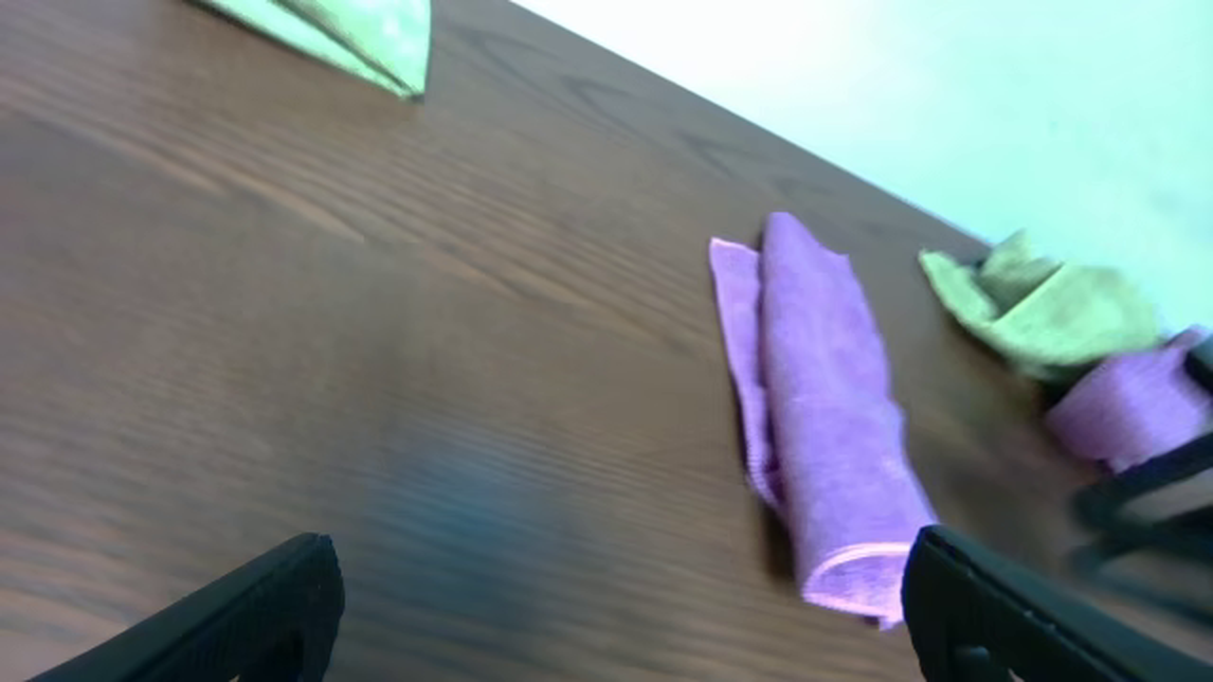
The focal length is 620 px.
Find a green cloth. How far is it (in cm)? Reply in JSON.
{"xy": [1058, 313], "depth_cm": 51.7}
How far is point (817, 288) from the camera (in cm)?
40.2
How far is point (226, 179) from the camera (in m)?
0.28
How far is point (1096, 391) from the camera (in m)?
0.48
